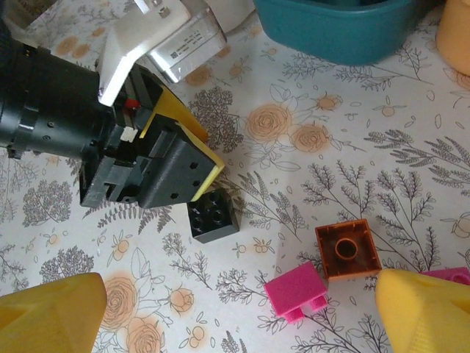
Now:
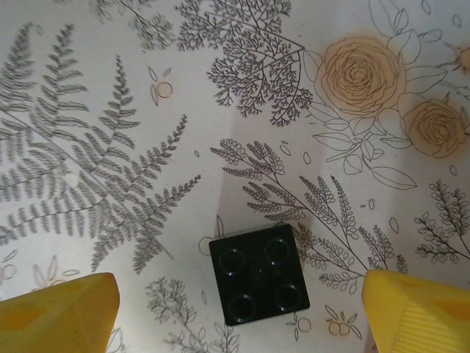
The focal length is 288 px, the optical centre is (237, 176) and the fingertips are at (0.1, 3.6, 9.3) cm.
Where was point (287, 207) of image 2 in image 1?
[231, 190]
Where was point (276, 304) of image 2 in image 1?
[213, 220]
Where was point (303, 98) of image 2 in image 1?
[239, 138]
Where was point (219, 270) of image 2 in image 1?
[189, 212]
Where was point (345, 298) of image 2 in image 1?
[264, 232]
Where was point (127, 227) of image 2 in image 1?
[155, 211]
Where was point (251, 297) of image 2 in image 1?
[201, 219]
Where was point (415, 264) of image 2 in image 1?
[303, 208]
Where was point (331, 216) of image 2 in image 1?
[254, 190]
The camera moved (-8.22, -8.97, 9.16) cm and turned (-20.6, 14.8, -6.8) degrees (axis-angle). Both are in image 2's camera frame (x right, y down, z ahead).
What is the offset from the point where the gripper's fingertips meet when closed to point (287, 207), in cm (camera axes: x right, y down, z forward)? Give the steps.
In image 1: (231, 190)
Lens distortion: small
With the camera's turn undone = (231, 190) rotated by (20.6, -14.8, 6.8) degrees = (156, 76)
Shift in x = 156 - 287 = -131 px
Pixels from centre = 156 - 237 = -81 px
Depth = (focal length * move right - pixels from centre * move ahead) / shift = (288 * (-8.22) - (-81) * 9.16) / (-131) = (-2367.36 - (-741.96)) / (-131) = -1625.4 / (-131) = 12.4 cm
Right of the camera = (x - centre x) * depth / focal length = (287 - 237) * 12.4 / 288 = 2.2 cm
Down from the camera = (y - centre y) * depth / focal length = (207 - 176) * 12.4 / 288 = 1.3 cm
Offset = (right, down, depth) - fingertips = (2.2, 1.3, 12.4) - (0.1, 3.6, 9.3) = (2.1, -2.3, 3.1) cm
Between the fingers? no
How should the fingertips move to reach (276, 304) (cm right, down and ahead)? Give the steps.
In image 1: (213, 220)
Lens distortion: small
With the camera's turn undone = (213, 220) rotated by (20.6, -14.8, 6.8) degrees = (134, 106)
Shift in y = 106 - 304 = -198 px
Pixels from centre = 106 - 176 = -70 px
Depth = (focal length * move down - pixels from centre * move ahead) / shift = (288 * (-8.97) - (-70) * 9.16) / (-198) = (-2583.36 - (-641.2)) / (-198) = -1942.16 / (-198) = 9.8 cm
Right of the camera = (x - centre x) * depth / focal length = (276 - 237) * 9.8 / 288 = 1.3 cm
Down from the camera = (y - centre y) * depth / focal length = (304 - 176) * 9.8 / 288 = 4.4 cm
Offset = (right, down, depth) - fingertips = (1.3, 4.4, 9.8) - (0.1, 3.6, 9.3) = (1.2, 0.8, 0.5) cm
Between the fingers? yes
